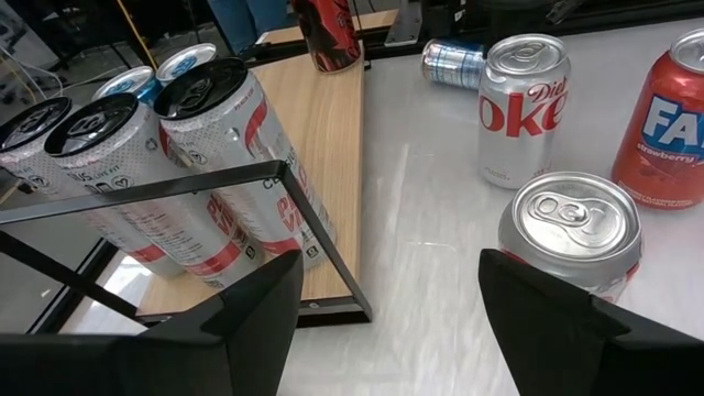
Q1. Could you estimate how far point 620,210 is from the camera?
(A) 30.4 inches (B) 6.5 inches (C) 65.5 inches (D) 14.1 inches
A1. (B) 6.5 inches

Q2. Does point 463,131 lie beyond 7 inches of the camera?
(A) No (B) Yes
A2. (B) Yes

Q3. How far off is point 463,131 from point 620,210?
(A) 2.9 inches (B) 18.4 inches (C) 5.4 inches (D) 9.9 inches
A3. (D) 9.9 inches

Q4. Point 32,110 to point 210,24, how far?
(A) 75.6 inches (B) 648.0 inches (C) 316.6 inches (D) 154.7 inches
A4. (D) 154.7 inches

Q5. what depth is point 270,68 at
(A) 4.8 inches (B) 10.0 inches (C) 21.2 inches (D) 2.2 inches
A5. (C) 21.2 inches

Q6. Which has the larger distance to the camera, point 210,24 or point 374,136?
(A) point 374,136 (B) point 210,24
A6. (B) point 210,24

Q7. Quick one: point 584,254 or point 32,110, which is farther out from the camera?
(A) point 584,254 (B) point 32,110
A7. (B) point 32,110

